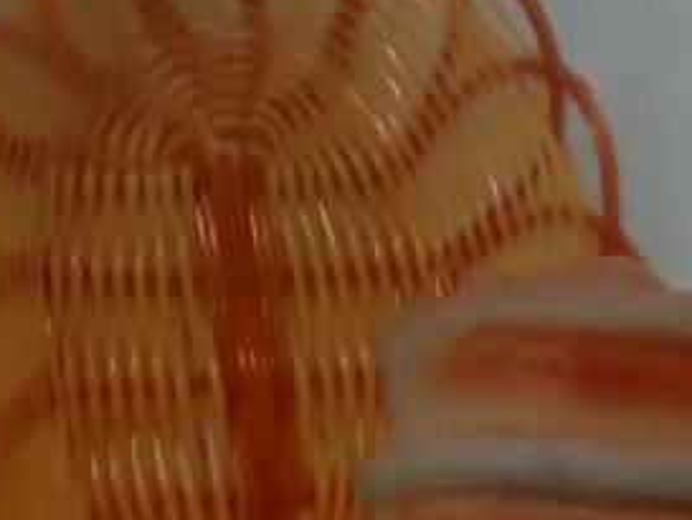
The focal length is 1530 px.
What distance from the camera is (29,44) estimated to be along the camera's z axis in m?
0.317

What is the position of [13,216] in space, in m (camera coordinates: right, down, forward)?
(-0.067, -0.009, 0.304)

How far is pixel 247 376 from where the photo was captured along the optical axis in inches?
12.15

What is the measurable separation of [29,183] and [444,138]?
0.290 feet

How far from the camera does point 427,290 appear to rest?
31.9cm

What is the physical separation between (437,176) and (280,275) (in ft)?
0.133

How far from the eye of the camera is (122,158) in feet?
1.025

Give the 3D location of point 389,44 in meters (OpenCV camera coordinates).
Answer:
(0.009, -0.047, 0.331)

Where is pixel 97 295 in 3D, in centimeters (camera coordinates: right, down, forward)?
(-5.0, 0.7, 30.5)

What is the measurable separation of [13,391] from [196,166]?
0.060m

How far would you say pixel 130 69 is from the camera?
1.045 ft

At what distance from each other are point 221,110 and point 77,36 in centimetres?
3.4

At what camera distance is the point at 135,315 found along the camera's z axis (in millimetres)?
306

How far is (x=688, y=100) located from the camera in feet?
1.119

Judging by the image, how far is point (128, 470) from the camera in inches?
11.80

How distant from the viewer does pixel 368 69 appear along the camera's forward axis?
329 millimetres

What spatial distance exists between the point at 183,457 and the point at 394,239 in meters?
0.063
